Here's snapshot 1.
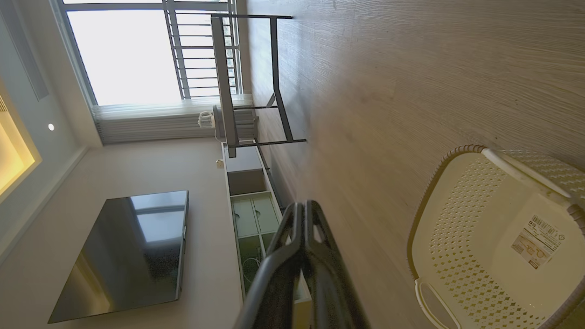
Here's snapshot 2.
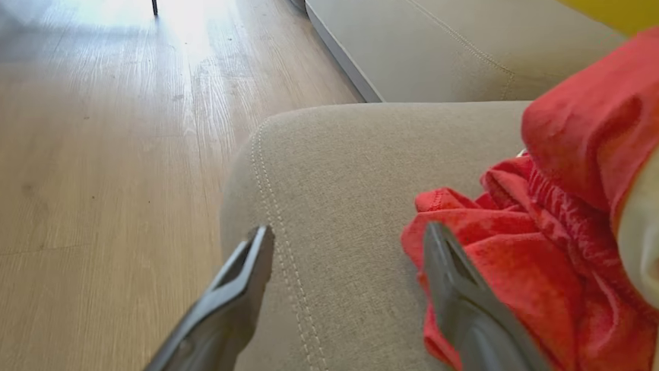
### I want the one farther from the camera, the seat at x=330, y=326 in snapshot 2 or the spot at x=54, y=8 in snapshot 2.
The spot at x=54, y=8 in snapshot 2.

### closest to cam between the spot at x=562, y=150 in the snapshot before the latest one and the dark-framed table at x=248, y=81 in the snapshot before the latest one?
The spot at x=562, y=150 in the snapshot before the latest one.

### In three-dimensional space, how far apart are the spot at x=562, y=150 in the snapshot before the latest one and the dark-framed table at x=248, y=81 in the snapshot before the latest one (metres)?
About 3.36 metres.

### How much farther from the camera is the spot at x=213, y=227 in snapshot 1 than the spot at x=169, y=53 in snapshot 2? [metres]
1.06 metres.

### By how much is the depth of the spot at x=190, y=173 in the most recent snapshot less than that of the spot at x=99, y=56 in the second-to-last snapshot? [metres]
2.31 metres.

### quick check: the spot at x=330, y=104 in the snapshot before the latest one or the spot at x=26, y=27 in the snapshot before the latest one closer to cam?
The spot at x=330, y=104 in the snapshot before the latest one.

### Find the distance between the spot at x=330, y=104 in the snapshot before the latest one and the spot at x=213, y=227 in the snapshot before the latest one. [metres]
About 1.53 metres.

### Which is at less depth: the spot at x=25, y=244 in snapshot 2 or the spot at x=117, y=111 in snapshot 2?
The spot at x=25, y=244 in snapshot 2.

